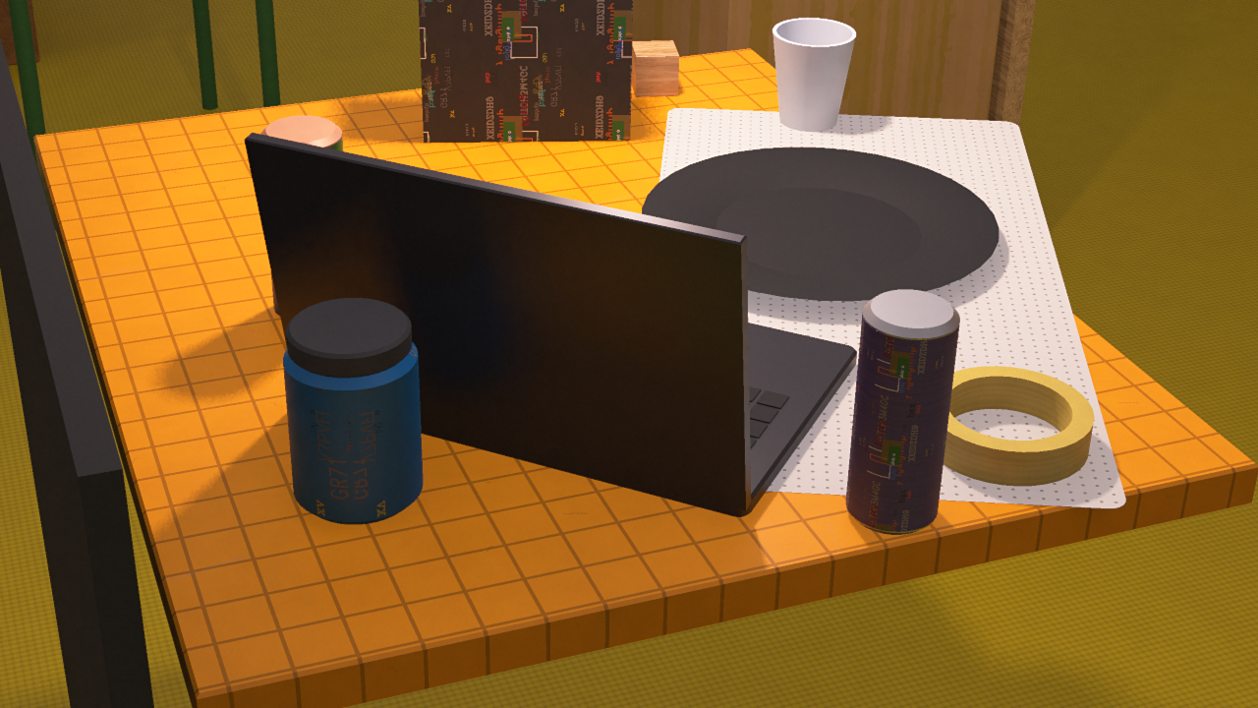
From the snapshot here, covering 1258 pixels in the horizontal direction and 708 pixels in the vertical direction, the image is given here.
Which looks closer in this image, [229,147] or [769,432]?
[769,432]

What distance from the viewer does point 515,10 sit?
1519 mm

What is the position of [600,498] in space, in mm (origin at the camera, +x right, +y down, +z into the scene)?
(-16, 84, 1123)

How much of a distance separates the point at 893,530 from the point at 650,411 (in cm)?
15.4

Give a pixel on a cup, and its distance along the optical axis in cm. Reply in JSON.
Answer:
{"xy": [811, 71], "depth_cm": 157.0}

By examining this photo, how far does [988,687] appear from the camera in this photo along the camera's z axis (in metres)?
2.12

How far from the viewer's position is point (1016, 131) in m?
1.61

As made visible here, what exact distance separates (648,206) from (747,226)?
7.6 centimetres

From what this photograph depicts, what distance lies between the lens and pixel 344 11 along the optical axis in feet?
13.07

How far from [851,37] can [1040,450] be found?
1.802ft

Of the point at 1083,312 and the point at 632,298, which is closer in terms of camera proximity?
the point at 632,298

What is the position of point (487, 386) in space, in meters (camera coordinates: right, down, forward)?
(-0.083, 0.019, 1.127)

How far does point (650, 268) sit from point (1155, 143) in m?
2.63

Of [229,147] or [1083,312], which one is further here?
[1083,312]

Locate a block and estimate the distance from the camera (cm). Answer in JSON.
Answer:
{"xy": [655, 69], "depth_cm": 165.4}

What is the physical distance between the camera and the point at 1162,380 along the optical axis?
2715mm

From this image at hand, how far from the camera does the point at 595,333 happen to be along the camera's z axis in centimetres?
106.5

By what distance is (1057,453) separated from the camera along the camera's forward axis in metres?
1.14

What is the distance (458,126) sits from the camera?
156.4cm
